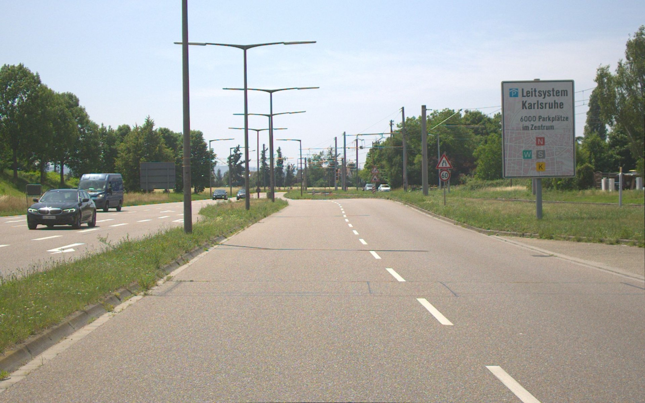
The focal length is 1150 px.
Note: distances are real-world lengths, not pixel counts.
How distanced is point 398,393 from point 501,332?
3958 mm

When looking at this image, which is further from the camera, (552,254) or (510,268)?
(552,254)

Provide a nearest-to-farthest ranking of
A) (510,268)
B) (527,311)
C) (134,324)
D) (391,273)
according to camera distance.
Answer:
(134,324)
(527,311)
(391,273)
(510,268)

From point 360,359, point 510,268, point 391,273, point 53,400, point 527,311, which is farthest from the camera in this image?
point 510,268

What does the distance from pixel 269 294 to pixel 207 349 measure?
5614mm

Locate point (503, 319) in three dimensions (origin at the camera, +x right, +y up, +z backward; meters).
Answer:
(2.14, -1.42, -13.45)

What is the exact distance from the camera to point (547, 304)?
15.3 metres

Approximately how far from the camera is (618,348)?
36.7ft

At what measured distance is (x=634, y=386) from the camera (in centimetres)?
891

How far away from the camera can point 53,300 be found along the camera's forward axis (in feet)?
42.1

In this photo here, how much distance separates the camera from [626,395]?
28.0ft

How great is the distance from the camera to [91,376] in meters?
9.23

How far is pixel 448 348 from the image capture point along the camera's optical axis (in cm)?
1107

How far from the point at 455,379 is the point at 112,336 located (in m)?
4.18

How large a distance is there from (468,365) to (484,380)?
727 millimetres

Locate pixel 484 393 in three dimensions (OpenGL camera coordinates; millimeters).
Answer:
(1230, -1458, -8608)

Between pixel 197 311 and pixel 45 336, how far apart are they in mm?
3307

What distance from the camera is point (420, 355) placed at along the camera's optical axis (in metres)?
10.6

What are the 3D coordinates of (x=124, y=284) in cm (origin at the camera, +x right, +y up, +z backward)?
(-266, -118, -1566)

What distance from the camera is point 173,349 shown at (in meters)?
10.8

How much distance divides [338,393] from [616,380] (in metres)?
2.29

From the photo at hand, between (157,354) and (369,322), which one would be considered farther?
(369,322)

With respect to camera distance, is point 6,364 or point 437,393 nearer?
point 437,393
